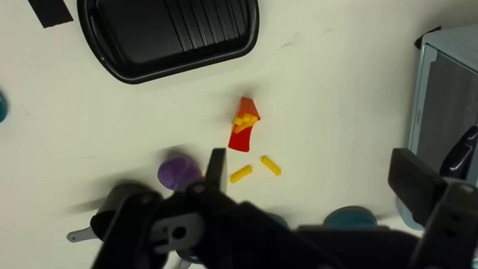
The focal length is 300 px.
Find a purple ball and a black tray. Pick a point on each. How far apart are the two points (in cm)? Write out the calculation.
Purple ball: pixel (179, 171), depth ≈ 55.3 cm
Black tray: pixel (170, 22), depth ≈ 46.2 cm
Offset in the image plane ≈ 24.3 cm
Depth offset = 55.3 - 46.2 = 9.1 cm
Distance = √(offset in the image plane² + depth offset²) = √(24.3² + 9.1²) = 25.9 cm
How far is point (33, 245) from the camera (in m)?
0.723
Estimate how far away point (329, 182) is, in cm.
65.1
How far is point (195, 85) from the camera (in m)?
0.522
